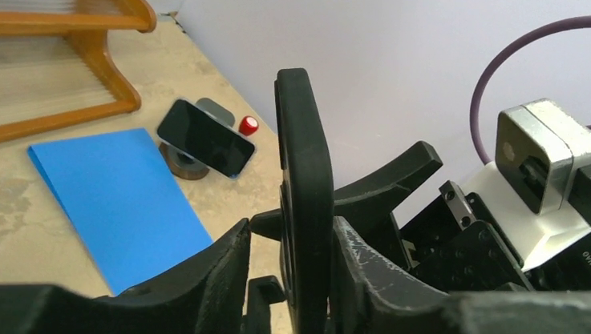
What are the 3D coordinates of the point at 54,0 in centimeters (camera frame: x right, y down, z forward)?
(-37.8, -26.2, 55.5)

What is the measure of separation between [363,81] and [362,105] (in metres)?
0.053

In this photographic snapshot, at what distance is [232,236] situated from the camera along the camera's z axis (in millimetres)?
120

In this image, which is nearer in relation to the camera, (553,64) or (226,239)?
(226,239)

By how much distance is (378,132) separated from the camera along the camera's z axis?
2.536 ft

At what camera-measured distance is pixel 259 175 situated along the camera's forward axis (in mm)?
712

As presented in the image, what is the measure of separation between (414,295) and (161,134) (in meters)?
0.521

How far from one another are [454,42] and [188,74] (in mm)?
551

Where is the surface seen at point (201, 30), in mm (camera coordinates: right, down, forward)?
(-237, -349, 885)

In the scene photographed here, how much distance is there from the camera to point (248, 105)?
2.747 ft

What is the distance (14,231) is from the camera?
0.399 meters

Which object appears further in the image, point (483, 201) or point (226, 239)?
point (483, 201)

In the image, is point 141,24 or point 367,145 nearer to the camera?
point 141,24

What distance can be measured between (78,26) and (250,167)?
0.372 m

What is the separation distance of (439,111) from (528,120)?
1.922 feet

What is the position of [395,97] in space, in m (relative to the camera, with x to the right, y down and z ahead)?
(0.215, -0.149, 0.726)

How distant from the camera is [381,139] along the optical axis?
2.540ft

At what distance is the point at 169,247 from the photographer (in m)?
0.499

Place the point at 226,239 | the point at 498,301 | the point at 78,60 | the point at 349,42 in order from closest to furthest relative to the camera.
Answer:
1. the point at 498,301
2. the point at 226,239
3. the point at 78,60
4. the point at 349,42

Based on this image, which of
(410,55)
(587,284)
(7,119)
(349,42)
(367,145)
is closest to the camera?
(587,284)

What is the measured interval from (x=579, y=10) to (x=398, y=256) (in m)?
0.616

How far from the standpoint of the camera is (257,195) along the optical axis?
67.4 centimetres

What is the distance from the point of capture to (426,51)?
0.669 metres
